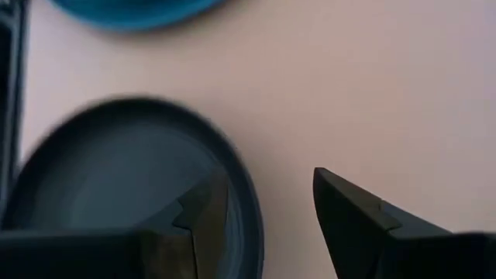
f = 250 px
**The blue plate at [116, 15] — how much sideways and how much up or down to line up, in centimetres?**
left: 12.6 cm, then up: 8.1 cm

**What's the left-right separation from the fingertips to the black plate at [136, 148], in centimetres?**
left: 10.4 cm

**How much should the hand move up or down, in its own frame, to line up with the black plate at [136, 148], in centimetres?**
down: 2.4 cm

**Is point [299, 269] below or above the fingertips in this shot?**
below

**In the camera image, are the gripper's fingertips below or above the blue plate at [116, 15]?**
below

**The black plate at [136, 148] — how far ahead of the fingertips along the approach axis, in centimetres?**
around 9.7 cm

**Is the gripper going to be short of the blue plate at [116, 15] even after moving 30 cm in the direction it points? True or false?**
false

